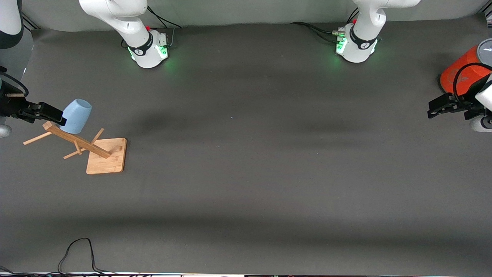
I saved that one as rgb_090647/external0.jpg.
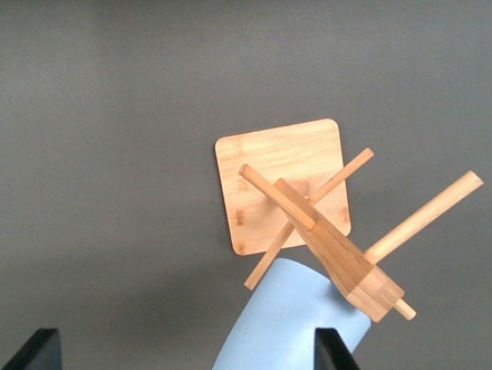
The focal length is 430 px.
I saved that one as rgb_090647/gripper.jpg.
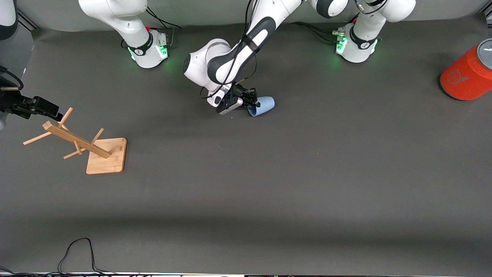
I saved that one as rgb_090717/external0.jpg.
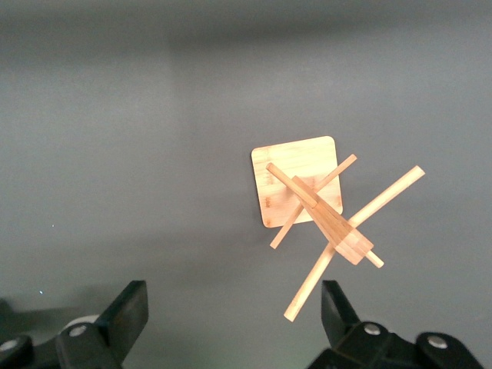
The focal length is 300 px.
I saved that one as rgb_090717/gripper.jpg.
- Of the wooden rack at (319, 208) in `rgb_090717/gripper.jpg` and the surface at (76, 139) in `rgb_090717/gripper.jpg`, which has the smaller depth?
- The wooden rack at (319, 208) in `rgb_090717/gripper.jpg`.
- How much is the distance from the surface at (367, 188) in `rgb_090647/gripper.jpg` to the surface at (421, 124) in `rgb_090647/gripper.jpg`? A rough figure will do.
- 4in.
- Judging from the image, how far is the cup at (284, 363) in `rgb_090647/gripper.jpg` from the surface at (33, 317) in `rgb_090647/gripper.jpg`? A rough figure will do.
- 18in.
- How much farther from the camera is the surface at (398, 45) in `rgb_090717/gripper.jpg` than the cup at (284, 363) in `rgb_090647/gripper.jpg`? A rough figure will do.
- 11in.
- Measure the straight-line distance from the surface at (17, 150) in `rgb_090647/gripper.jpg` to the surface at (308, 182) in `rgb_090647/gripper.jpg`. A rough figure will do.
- 15in.
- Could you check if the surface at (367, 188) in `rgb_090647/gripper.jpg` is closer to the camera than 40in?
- Yes.
